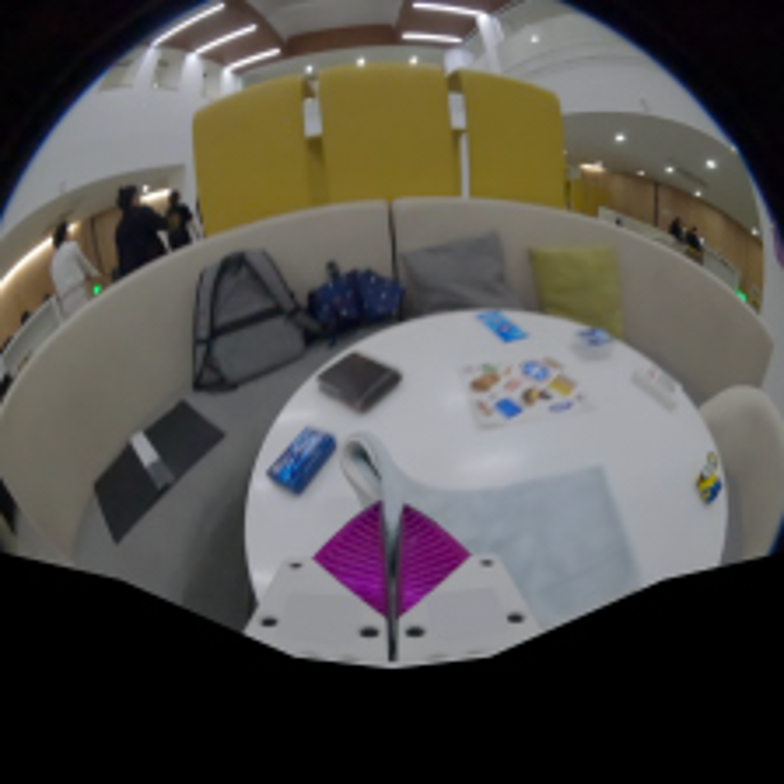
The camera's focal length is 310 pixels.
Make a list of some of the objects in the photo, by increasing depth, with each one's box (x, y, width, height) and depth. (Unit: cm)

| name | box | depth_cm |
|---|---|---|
| blue tissue pack | [266, 427, 70, 67] | 38.5 |
| colorful sticker sheet | [462, 357, 130, 70] | 47.6 |
| blue snack packet | [476, 312, 52, 31] | 66.3 |
| gray backpack | [192, 252, 130, 140] | 95.4 |
| yellow cushion | [528, 245, 95, 95] | 99.9 |
| gray cushion | [399, 231, 123, 84] | 107.7 |

